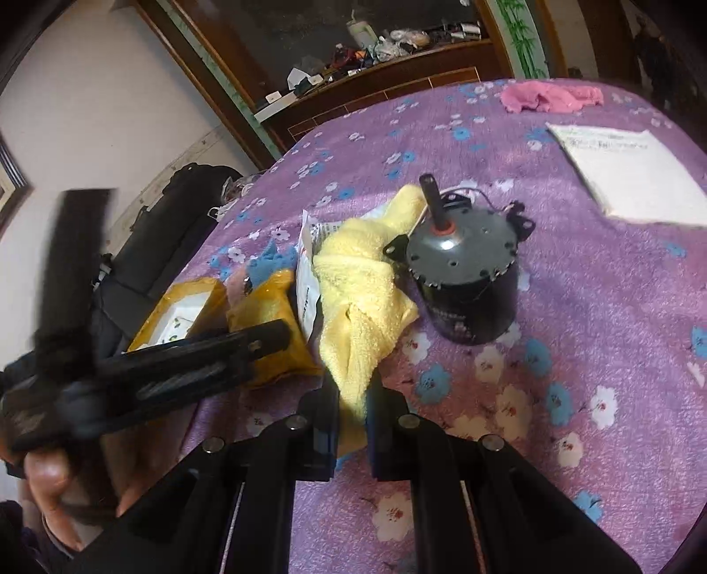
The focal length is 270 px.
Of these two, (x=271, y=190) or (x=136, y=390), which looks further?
(x=271, y=190)

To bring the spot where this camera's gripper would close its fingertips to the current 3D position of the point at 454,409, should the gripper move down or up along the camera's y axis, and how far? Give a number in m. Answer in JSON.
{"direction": "down", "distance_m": 0.022}

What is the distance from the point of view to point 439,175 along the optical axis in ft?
0.829

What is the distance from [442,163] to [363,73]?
38.37 inches

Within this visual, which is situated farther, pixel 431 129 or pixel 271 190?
pixel 271 190

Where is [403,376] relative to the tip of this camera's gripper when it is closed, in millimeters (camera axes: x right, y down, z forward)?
(28, 9, 20)

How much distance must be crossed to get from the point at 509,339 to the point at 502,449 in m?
0.087

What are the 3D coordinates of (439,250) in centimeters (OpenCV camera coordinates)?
(4.2, -2.2, 12.5)

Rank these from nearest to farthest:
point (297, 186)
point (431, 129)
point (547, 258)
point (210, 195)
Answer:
point (547, 258) < point (431, 129) < point (297, 186) < point (210, 195)

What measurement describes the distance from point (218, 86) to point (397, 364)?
6.072ft

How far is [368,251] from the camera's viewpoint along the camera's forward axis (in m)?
0.150

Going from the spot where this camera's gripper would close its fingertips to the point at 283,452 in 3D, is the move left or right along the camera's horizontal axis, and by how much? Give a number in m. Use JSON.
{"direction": "left", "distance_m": 0.020}

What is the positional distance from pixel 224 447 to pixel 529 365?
142 mm

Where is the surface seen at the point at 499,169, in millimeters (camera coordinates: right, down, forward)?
(144, -125, 216)

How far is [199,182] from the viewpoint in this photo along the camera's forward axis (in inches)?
46.90

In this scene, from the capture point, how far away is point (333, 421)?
0.268 ft

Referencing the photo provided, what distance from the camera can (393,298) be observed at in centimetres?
13.1

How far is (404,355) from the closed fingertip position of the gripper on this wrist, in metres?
0.040

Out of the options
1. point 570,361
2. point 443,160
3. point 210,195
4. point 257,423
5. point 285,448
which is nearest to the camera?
point 285,448

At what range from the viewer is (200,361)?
9.2 centimetres

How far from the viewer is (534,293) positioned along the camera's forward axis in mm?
137

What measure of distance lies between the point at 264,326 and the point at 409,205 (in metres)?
0.131

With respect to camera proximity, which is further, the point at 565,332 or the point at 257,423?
the point at 257,423

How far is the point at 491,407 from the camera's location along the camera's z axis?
117 millimetres

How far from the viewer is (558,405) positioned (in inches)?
3.81

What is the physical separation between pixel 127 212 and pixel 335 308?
5.156 ft

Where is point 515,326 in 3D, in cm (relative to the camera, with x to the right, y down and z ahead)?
(9.4, 1.7, 13.5)
